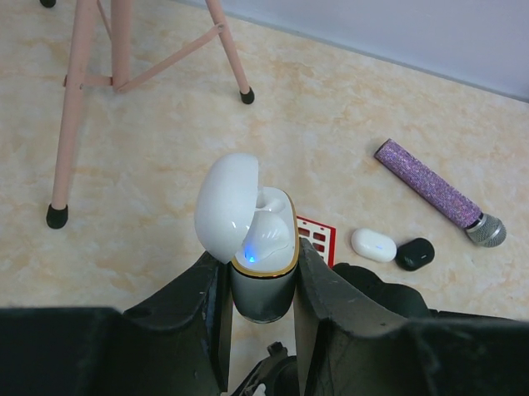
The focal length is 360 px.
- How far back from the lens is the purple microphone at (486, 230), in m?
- 0.54 m
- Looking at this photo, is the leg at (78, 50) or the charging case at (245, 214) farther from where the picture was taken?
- the leg
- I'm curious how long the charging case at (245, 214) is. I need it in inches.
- 2 in
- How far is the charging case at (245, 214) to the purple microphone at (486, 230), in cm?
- 56 cm
